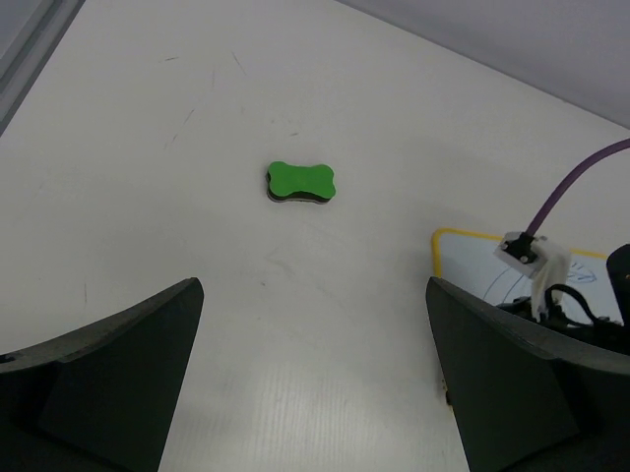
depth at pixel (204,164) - 0.394 m
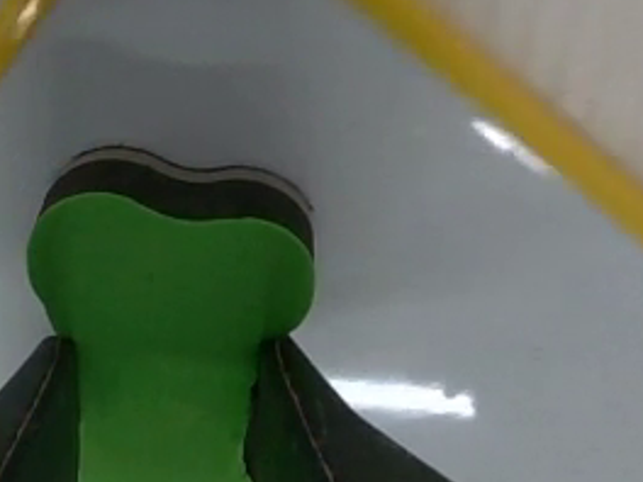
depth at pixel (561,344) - 0.165 m
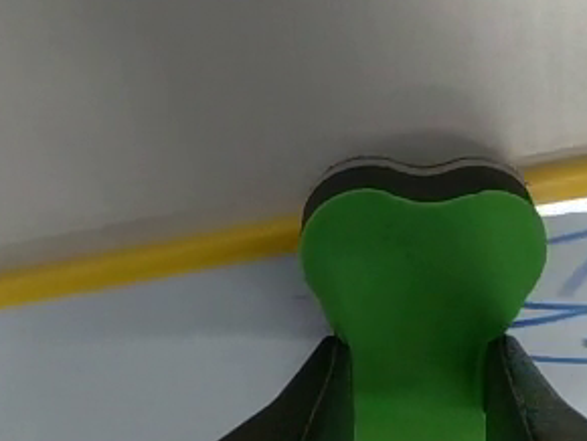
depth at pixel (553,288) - 0.152 m
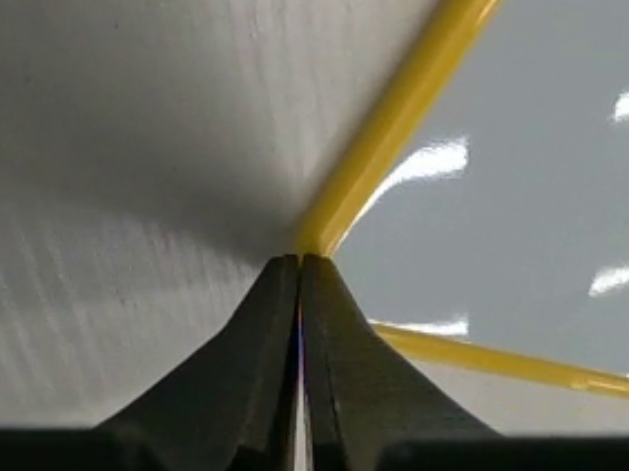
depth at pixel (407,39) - 0.130 m
